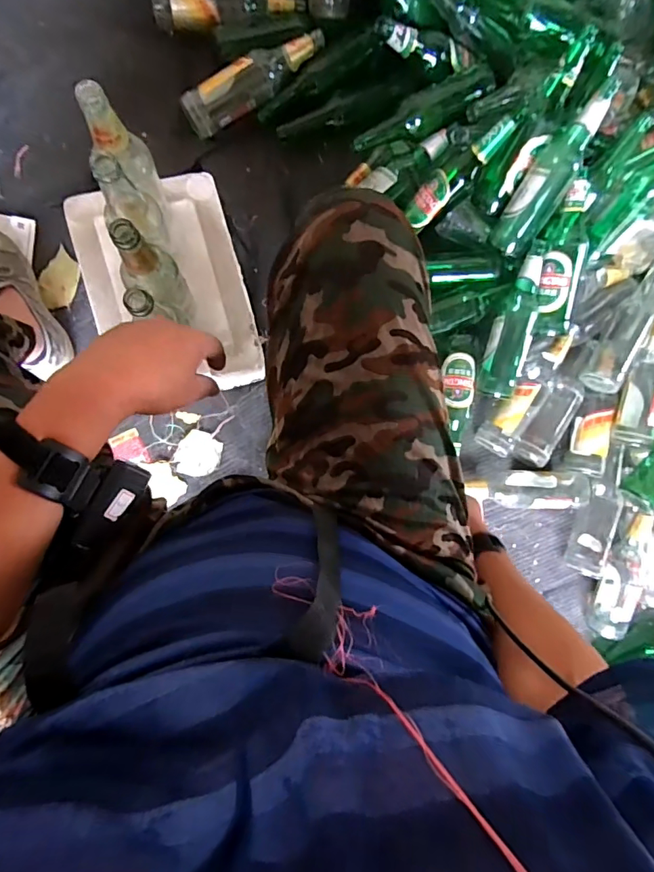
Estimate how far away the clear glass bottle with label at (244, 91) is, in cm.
81.1
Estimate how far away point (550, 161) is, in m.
0.71
